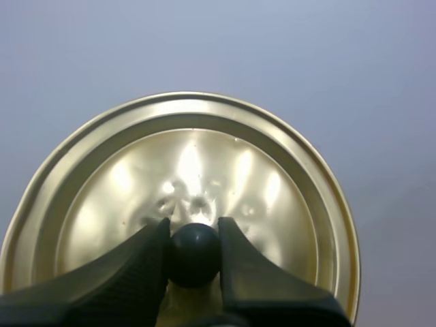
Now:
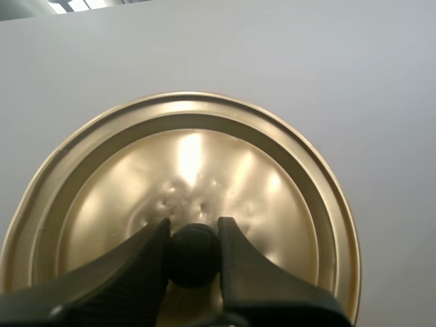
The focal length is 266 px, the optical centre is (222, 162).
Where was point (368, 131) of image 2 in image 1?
[397, 21]
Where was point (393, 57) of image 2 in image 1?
out of view
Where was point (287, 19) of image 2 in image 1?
out of view
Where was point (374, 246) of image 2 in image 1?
[384, 170]
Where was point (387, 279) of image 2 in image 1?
[393, 207]
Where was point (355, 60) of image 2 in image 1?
out of view
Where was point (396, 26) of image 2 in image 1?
out of view
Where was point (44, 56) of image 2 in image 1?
out of view
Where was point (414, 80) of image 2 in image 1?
out of view
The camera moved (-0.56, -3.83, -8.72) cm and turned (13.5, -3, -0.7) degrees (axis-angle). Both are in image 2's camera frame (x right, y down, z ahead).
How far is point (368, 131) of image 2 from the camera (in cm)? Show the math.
Match in image 1: (397, 21)
Lens distortion: small
Corrected for the turn = (397, 21) rotated by (-13.5, 3, 0.7) degrees = (402, 92)
Parallax in y = 92 - 131 = -39 px
Pixels from centre = 92 - 162 = -70 px
Depth = (focal length · move down - pixels from centre · move ahead) / parallax = (266 · (-3.83) - (-70) · (-8.72)) / (-39) = (-1018.78 - 610.4) / (-39) = -1629.18 / (-39) = 41.8 cm
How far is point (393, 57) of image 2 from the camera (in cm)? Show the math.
Match in image 1: out of view, so can't triangulate
Depth by eye ≈ 40.5 cm
